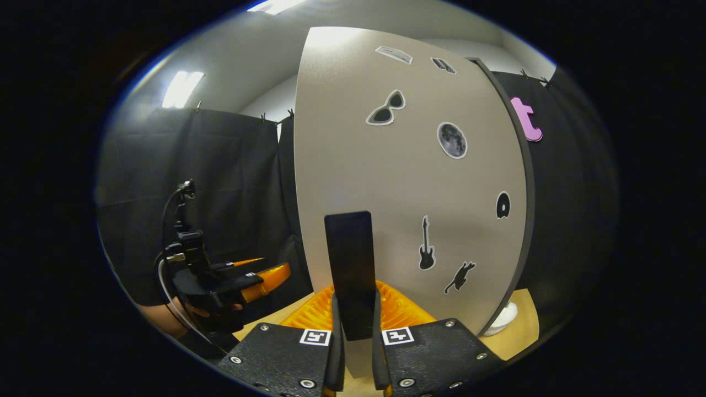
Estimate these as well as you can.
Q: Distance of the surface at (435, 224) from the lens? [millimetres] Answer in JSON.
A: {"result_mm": 148}
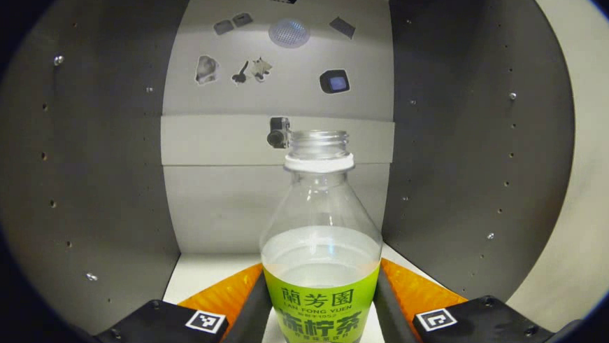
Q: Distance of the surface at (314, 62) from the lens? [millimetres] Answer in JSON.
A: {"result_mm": 294}
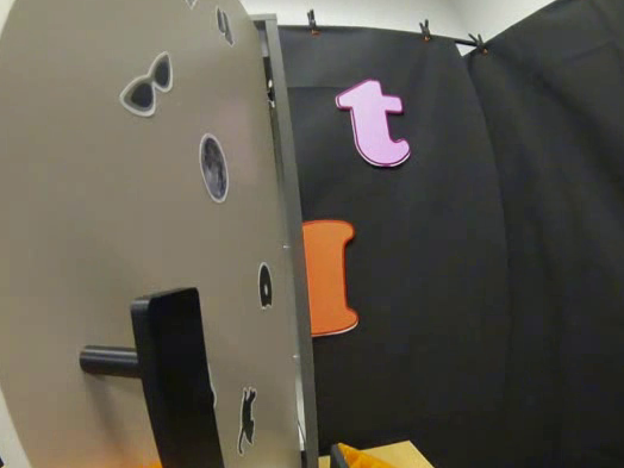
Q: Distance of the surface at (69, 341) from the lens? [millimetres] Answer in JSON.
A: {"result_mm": 94}
